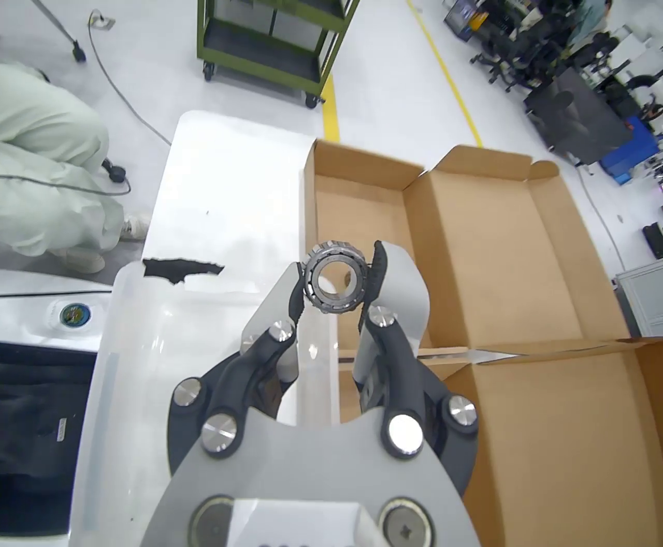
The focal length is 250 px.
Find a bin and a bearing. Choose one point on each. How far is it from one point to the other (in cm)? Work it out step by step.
Bin: pixel (135, 331), depth ≈ 27.1 cm
Bearing: pixel (335, 306), depth ≈ 12.8 cm
Gap across the image ≈ 22.3 cm
Depth gap = 27.1 - 12.8 = 14.3 cm
Straight-line distance = √(gap across the image² + depth gap²) = √(22.3² + 14.3²) = 26.5 cm
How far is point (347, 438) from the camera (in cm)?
5.8
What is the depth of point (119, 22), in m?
1.153
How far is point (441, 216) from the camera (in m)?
0.397
